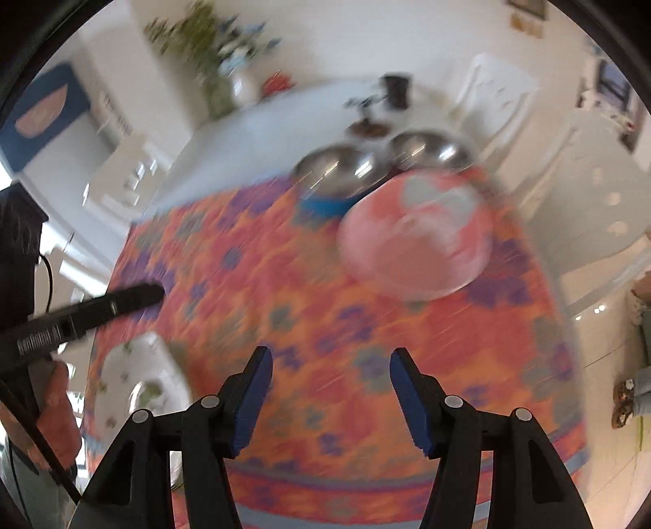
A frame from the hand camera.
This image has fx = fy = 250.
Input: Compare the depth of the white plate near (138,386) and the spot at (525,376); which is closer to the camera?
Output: the spot at (525,376)
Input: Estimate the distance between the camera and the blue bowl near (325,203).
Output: ~28.1cm
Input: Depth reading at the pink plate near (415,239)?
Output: ~29.0cm
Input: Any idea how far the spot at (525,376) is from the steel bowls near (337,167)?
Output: ~35.0cm
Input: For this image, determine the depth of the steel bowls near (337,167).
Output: ~32.1cm
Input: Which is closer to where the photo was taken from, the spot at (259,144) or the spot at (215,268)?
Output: the spot at (215,268)
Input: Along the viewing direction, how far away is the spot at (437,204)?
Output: ~25.3cm
